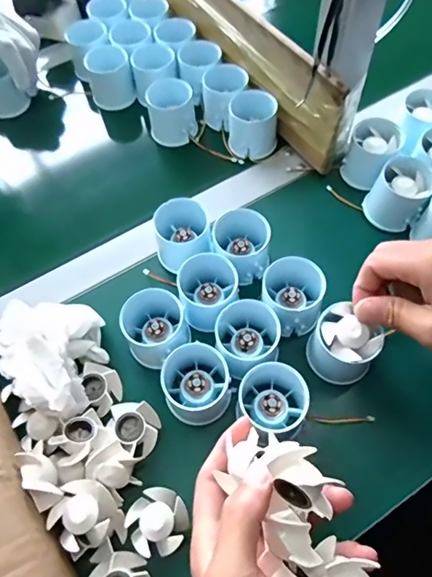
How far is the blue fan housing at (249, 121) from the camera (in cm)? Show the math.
Opposite edges: (253, 89), (253, 161)
True size ~ 8.0 cm
Size in pixels = 161 - 89 = 72 px
Focal length ~ 440 px
Distance from the camera = focal length * true size / size in pixels = 440 * 8.0 / 72 = 48.9 cm
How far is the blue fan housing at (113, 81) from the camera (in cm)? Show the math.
Opposite edges: (102, 44), (118, 111)
True size ~ 8.5 cm
Size in pixels = sqrt((118 - 102)**2 + (111 - 44)**2) = 69 px
Distance from the camera = focal length * true size / size in pixels = 440 * 8.5 / 69 = 54.2 cm
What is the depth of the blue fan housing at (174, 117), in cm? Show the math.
Opposite edges: (171, 78), (171, 147)
True size ~ 8.0 cm
Size in pixels = 147 - 78 = 69 px
Distance from the camera = focal length * true size / size in pixels = 440 * 8.0 / 69 = 51.0 cm
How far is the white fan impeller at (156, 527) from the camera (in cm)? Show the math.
Opposite edges: (161, 486), (161, 556)
True size ~ 5.1 cm
Size in pixels = 556 - 486 = 70 px
Distance from the camera = focal length * true size / size in pixels = 440 * 5.1 / 70 = 32.1 cm
